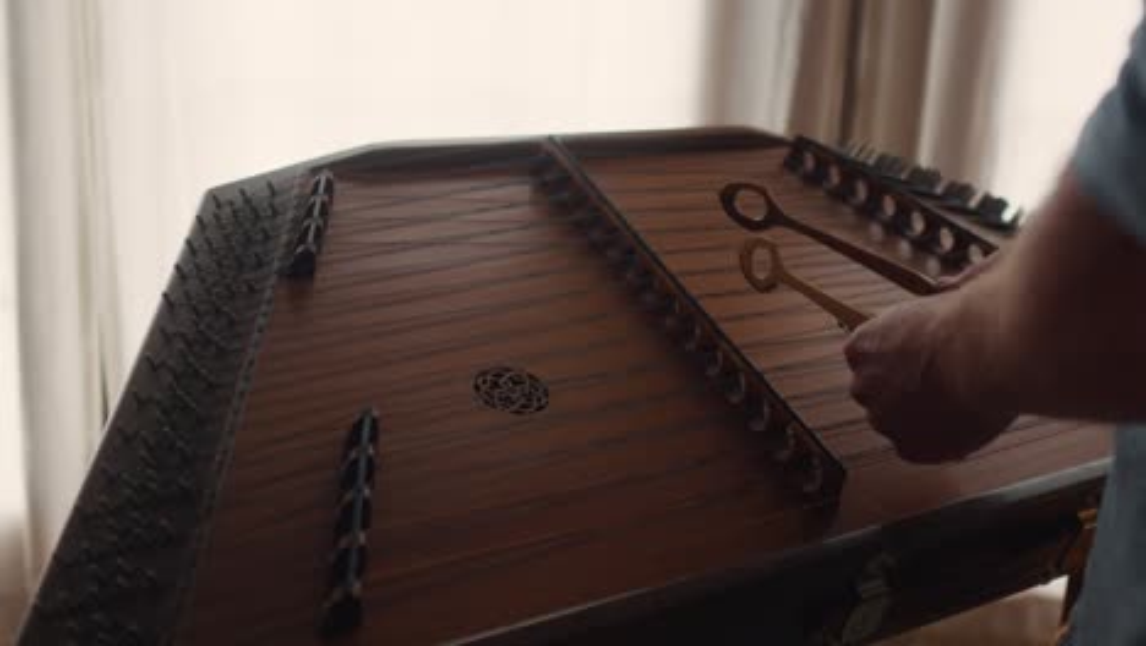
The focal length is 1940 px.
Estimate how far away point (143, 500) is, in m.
1.398
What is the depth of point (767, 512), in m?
1.458
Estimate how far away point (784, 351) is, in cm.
169.2
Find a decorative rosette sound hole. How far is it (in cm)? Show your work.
Location: (510, 390)
Edges: (473, 380), (547, 400)
Apparent size = √((547 - 473)² + (400 - 380)²) = 77 px
Physical size ≈ 6.2 cm
Depth = focal length · physical size / apparent size = 1940 · 6.2 / 77 = 156.2 cm
